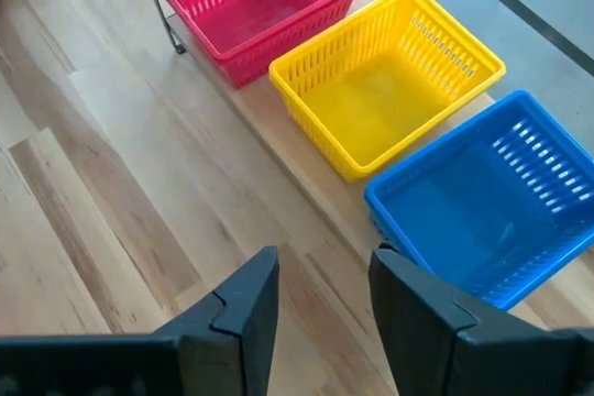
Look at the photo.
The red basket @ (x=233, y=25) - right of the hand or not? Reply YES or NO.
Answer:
NO
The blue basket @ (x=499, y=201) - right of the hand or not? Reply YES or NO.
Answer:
YES
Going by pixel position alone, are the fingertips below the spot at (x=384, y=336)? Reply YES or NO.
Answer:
NO.
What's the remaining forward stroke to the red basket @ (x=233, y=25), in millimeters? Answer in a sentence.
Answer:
For the fingertips to be even with the red basket @ (x=233, y=25), the arm must advance 352 mm.
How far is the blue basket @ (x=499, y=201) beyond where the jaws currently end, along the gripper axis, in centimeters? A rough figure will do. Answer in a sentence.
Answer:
To be level with the blue basket @ (x=499, y=201), the gripper must still advance 19 cm.
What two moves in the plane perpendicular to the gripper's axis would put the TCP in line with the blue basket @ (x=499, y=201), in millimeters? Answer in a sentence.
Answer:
In the tool frame, pointing the fingers straight at the blue basket @ (x=499, y=201) calls for a shift of 171 mm to the right and 55 mm down.
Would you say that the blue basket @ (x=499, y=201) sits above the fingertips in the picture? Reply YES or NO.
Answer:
YES.
